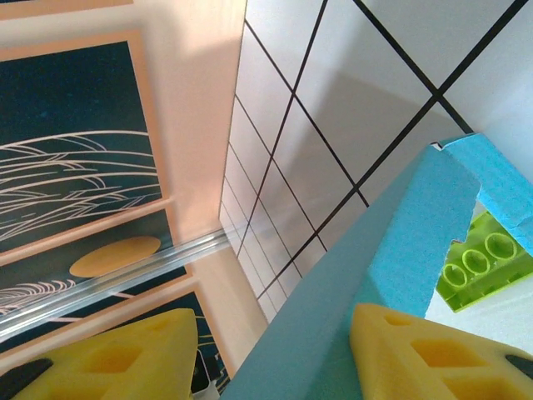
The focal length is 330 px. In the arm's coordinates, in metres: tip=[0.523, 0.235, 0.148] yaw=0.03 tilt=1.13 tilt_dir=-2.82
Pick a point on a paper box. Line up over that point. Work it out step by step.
Paper box: at (387, 260)
Where the gripper would land: (363, 282)
Error right in the image ≈ -0.005 m, ignoring height (the point only appears right of the landing spot because of the viewpoint)
Error up in the image ≈ -0.004 m
Image right, in the arm's axes = (cos(yaw), sin(yaw)) = (cos(0.03), sin(0.03)) = (1.000, 0.030)
Image up, in the arm's axes = (-sin(yaw), cos(yaw)) = (-0.030, 1.000)
Move = error right · image right + error up · image up = -0.005 · (1.000, 0.030) + (-0.004) · (-0.030, 1.000) = (-0.005, -0.004) m
Goal = tip + move = (0.523, 0.235) + (-0.005, -0.004) = (0.518, 0.231) m
Distance to move = √((-0.005)² + (-0.004)²) = 0.006 m
Lined up before moving (within 0.02 m)? 0.006 < 0.02, so yes
